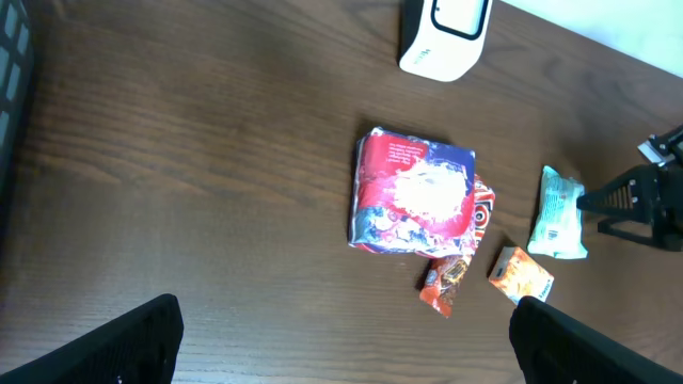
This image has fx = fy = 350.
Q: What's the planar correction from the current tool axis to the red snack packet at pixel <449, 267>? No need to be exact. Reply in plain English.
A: The gripper should go 12 cm to the right and 17 cm down.
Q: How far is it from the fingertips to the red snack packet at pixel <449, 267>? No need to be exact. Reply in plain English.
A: roughly 32 cm
